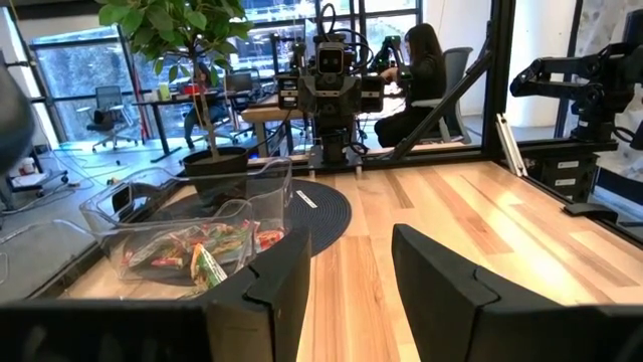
How far back from the lens is the spot at pixel column 516, row 205? Use a full sentence.
Looking through the camera, the spot at pixel column 516, row 205 is about 527 mm away.
Give the depth of the spot at pixel column 360, row 149 relative to the camera. Use a full sentence.
Measured from the camera, the spot at pixel column 360, row 149 is 787 mm away.
Looking at this photo, is the spot at pixel column 537, row 239 or the spot at pixel column 492, row 211 farther from where the picture was taken? Use a full sentence.
Between the spot at pixel column 537, row 239 and the spot at pixel column 492, row 211, the more distant from the lens is the spot at pixel column 492, row 211.
what's the gap in depth from the spot at pixel column 325, row 324 to the spot at pixel column 555, row 119
Use a full sentence.
The camera's distance to the spot at pixel column 555, row 119 is greater than its distance to the spot at pixel column 325, row 324 by 3172 mm.
What distance separates the spot at pixel column 259, row 286 from the camera? Use a full sentence.
The camera is separated from the spot at pixel column 259, row 286 by 65 mm.
